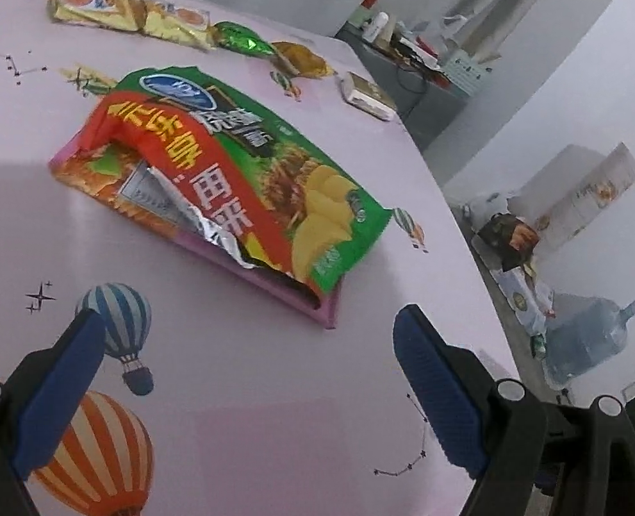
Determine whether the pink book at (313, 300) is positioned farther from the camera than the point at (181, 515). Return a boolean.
true

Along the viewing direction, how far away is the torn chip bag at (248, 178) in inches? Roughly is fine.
9

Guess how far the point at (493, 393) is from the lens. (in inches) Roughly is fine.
3

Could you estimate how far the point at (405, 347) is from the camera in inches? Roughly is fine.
4

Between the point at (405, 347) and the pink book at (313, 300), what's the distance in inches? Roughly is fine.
6

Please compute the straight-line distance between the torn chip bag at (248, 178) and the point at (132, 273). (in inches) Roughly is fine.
3

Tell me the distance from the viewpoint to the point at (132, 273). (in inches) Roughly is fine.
8

